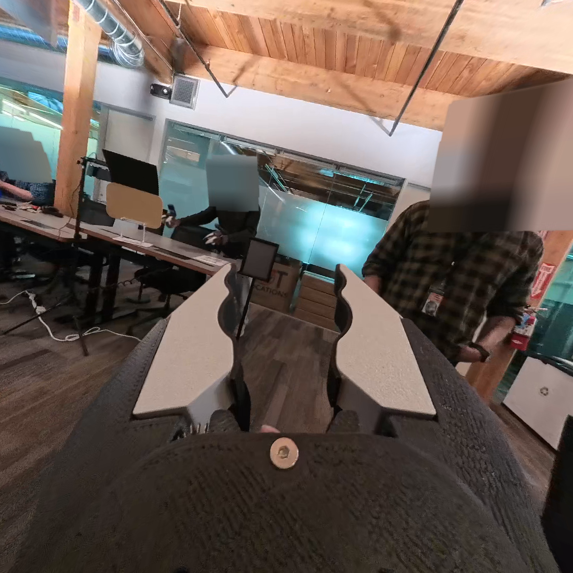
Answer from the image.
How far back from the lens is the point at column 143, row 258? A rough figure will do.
Seen from the camera, the point at column 143, row 258 lies at a depth of 1.7 m.

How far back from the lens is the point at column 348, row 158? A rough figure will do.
Seen from the camera, the point at column 348, row 158 lies at a depth of 3.4 m.

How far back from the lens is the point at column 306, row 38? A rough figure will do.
Seen from the camera, the point at column 306, row 38 lies at a depth of 2.8 m.

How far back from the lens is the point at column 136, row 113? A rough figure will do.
Seen from the camera, the point at column 136, row 113 lies at a depth of 3.8 m.

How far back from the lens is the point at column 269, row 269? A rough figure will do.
Seen from the camera, the point at column 269, row 269 lies at a depth of 1.9 m.

